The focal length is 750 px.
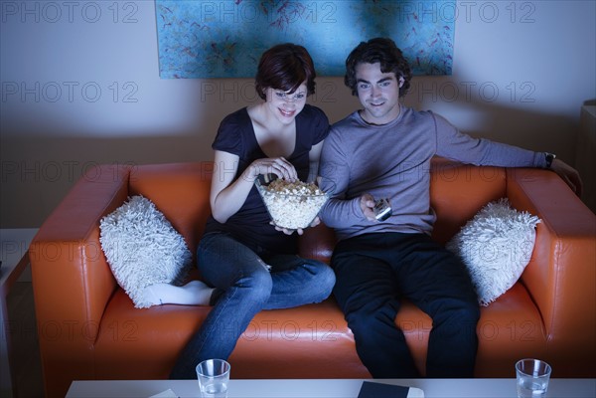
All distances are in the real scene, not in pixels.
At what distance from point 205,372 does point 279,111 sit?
90cm

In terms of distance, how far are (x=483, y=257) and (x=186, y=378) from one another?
3.11ft

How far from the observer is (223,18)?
2.91 metres

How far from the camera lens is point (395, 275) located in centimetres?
234

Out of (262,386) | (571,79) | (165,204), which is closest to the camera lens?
(262,386)

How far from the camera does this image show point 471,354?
2.12 m

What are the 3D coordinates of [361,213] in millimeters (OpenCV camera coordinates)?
(191, 44, 2277)

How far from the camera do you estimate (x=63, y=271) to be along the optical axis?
208 cm

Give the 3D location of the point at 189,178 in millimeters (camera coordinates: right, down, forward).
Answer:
(-368, -69, 2537)

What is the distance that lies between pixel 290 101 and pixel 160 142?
39.7 inches

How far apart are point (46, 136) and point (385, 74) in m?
1.52

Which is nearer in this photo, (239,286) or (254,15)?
(239,286)

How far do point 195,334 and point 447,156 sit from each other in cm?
103

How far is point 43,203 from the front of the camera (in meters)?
3.22

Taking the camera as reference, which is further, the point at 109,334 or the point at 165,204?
the point at 165,204

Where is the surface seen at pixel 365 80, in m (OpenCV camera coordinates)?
(0.21, -0.37, 2.35)

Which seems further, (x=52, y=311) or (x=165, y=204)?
(x=165, y=204)

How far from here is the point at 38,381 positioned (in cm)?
249

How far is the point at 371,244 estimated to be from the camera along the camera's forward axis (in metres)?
2.36

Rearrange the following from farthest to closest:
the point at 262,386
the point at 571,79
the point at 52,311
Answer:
1. the point at 571,79
2. the point at 52,311
3. the point at 262,386

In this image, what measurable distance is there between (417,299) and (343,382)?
0.51 metres

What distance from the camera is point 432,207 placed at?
2.56m

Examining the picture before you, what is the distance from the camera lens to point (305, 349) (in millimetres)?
2164
